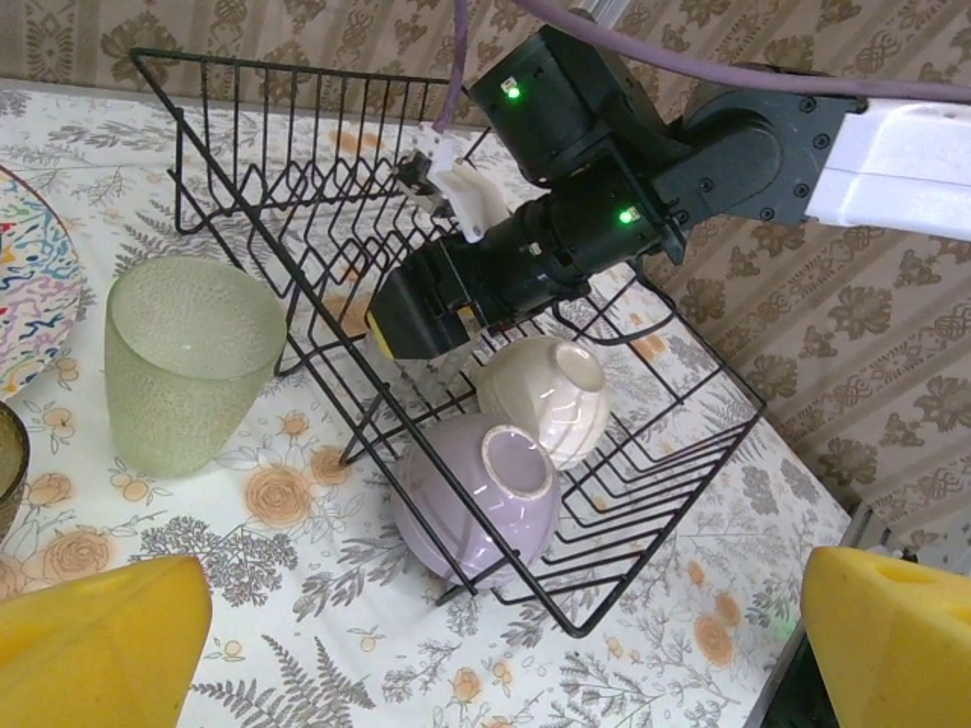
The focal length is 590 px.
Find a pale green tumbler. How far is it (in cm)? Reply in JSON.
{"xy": [193, 326], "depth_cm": 28.4}
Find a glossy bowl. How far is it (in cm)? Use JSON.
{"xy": [543, 382], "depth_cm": 43.9}
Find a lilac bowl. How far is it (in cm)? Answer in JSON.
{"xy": [496, 461], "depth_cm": 35.6}
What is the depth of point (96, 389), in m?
0.350
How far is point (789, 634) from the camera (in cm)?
52.7
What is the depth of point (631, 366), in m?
0.671
